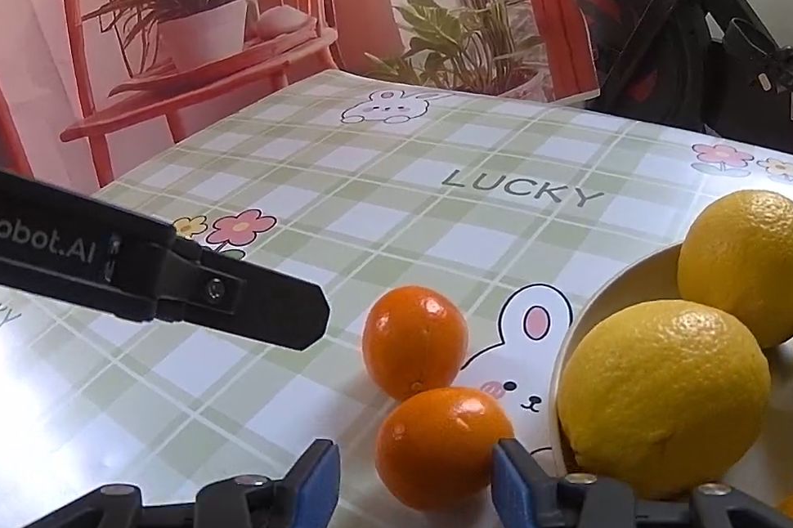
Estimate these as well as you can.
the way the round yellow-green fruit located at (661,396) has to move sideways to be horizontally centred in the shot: left.
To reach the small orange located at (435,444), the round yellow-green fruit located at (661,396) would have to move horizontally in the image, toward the left.
